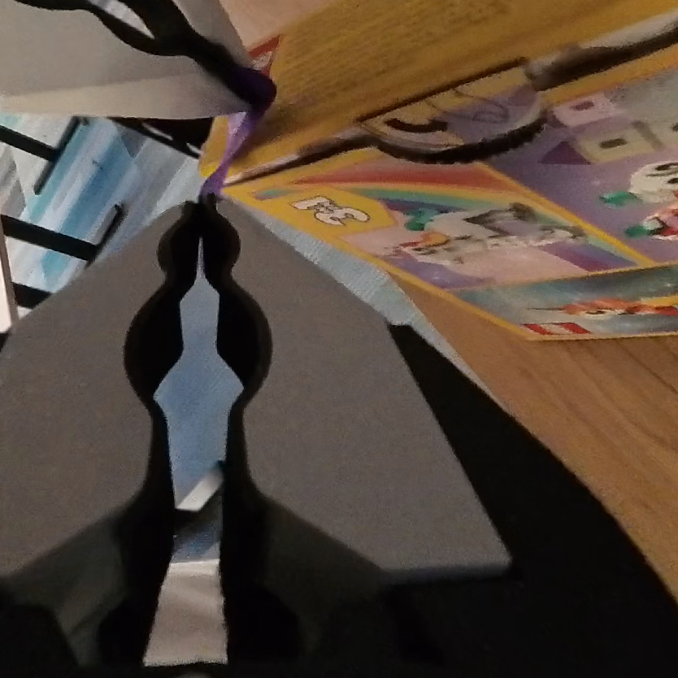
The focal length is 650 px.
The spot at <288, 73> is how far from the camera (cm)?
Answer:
16.0 cm
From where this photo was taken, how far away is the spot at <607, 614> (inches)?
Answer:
2.8 in
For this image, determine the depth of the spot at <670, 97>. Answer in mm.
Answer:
126 mm
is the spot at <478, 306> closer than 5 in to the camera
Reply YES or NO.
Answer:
NO
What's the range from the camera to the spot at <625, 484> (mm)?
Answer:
290 mm
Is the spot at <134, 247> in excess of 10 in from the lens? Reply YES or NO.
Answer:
NO
